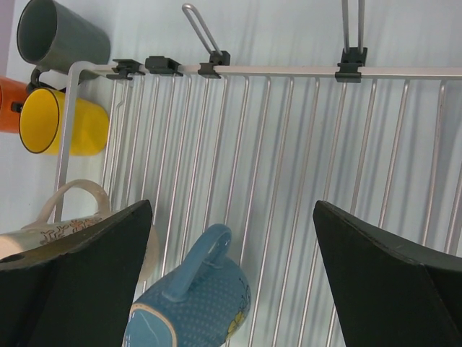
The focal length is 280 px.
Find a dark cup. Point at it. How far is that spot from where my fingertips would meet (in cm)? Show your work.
Where the fingertips would meet: pixel (231, 207), depth ≈ 14.9 cm
Dark cup: pixel (55, 39), depth ≈ 35.4 cm
Forward = object depth - fingertip depth = 35.4 - 14.9 = 20.5 cm
Right of the fingertips ≈ -22.6 cm
Down from the fingertips ≈ -18.9 cm
Total distance = sqrt(forward^2 + right^2 + down^2) = sqrt(20.5^2 + (-22.6)^2 + (-18.9)^2) = 35.9 cm
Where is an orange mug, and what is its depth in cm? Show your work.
Location: (13, 93)
Edges: (14, 80), (14, 132)
Size in pixels = 132 - 80 = 52 px
Physical size ≈ 8.1 cm
Depth = focal length * physical size / size in pixels = 280 * 8.1 / 52 = 43.6 cm
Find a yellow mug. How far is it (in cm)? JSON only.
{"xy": [42, 112], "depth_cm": 38.2}
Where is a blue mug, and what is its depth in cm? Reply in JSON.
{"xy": [198, 305], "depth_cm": 21.6}
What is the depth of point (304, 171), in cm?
26.0
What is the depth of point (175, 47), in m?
0.38
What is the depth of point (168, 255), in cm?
37.6
